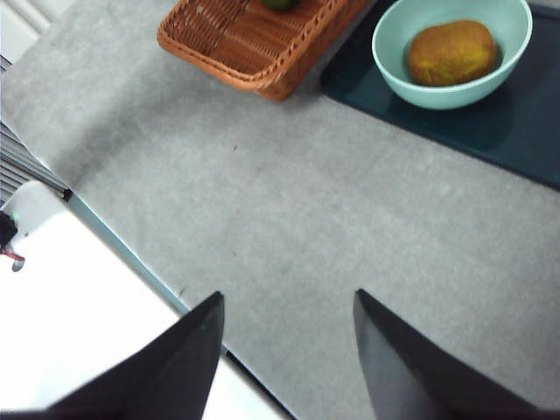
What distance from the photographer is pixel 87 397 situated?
0.070 meters

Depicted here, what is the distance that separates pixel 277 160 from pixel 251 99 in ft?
0.303

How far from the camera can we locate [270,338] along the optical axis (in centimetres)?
32.7

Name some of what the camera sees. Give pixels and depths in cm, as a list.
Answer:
- bowl (455, 95): 30.5 cm
- desk (350, 220): 34.4 cm

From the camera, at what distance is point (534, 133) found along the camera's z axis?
319mm

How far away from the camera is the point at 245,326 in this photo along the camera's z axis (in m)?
0.338

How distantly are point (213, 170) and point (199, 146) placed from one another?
0.041 meters

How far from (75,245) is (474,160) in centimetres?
41.4

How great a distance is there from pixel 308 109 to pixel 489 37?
6.74 inches

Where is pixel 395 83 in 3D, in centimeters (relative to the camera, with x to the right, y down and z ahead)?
(8.9, -10.3, 32.5)

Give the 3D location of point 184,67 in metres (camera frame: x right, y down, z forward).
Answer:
(-0.131, -0.179, 0.503)

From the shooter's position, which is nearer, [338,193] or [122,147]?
[338,193]

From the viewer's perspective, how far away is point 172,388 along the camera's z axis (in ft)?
0.269

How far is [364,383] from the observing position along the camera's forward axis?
0.290m

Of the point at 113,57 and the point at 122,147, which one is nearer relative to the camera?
the point at 122,147

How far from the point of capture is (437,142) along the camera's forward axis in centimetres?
34.5

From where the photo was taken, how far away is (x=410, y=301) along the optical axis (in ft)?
0.991

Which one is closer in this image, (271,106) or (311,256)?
(311,256)
